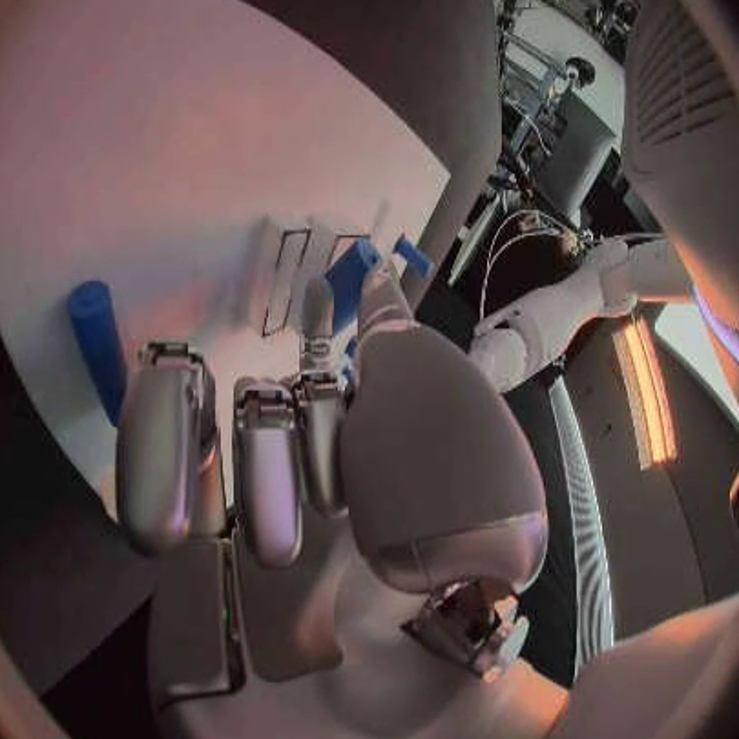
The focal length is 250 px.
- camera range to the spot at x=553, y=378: 2721 millimeters
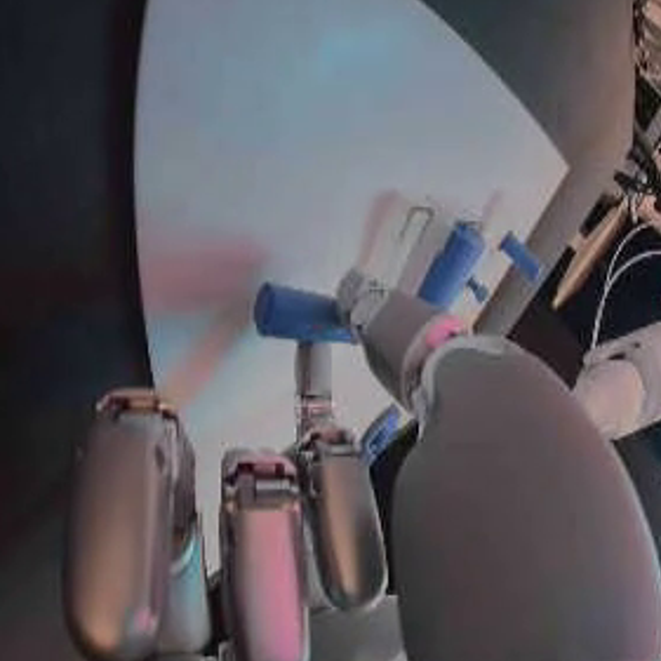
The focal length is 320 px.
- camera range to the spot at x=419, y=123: 134 millimeters
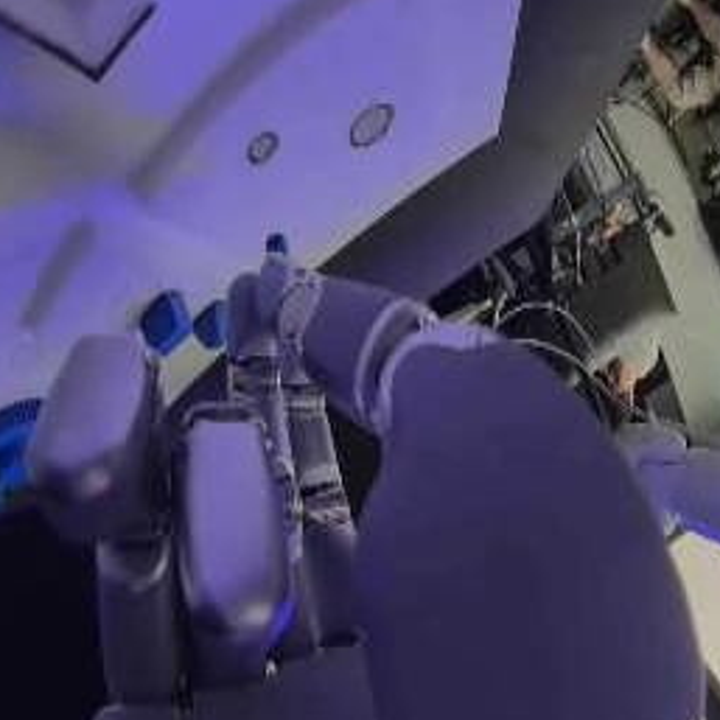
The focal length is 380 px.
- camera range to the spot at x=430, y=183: 259 millimeters
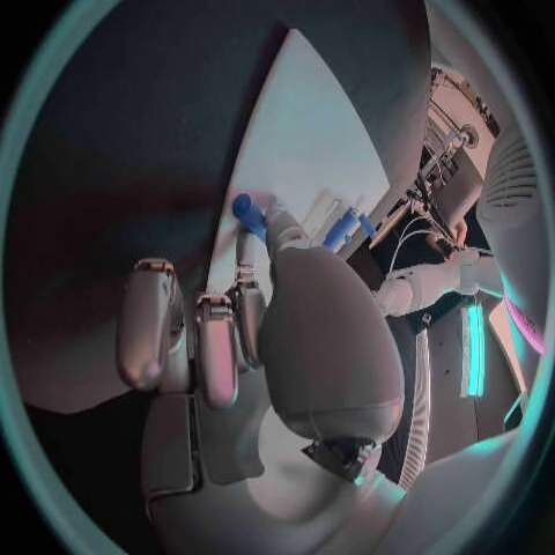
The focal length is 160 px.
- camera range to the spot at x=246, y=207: 100 millimeters
